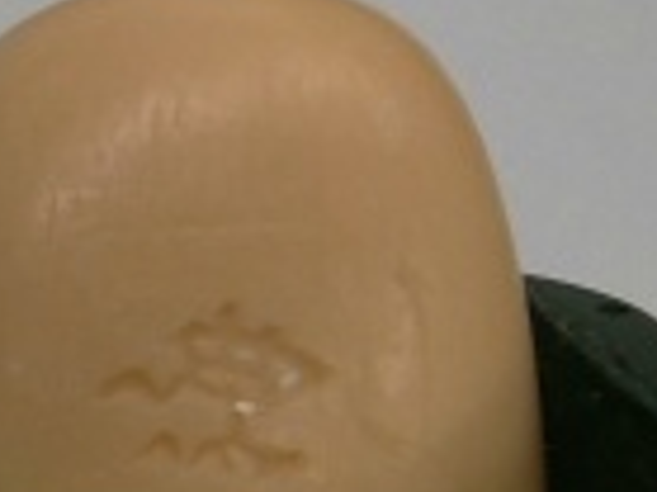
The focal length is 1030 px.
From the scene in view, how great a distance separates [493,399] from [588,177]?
0.202 m

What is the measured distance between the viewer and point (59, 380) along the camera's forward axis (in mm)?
74

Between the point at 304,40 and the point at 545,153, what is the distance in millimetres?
201

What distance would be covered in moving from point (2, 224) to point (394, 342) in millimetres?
31

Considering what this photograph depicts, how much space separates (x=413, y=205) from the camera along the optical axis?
8.3 centimetres

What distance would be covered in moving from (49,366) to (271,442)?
0.057ft

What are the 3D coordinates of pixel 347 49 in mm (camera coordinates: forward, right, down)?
(87, 1, -16)

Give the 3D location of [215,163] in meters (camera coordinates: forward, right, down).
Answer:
(0.078, -0.009, -0.006)

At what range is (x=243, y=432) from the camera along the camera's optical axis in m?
0.075

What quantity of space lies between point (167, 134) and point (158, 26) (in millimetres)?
11

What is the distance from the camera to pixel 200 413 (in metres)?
0.075

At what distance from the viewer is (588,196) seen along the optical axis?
0.901ft

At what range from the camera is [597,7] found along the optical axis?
0.315 metres

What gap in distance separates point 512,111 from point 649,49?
50 millimetres

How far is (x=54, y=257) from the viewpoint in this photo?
7.5cm

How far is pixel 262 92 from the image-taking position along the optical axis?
8.1cm

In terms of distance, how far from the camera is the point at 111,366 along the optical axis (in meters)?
0.075

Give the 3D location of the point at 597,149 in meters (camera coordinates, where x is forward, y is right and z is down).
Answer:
(0.284, 0.066, -0.024)
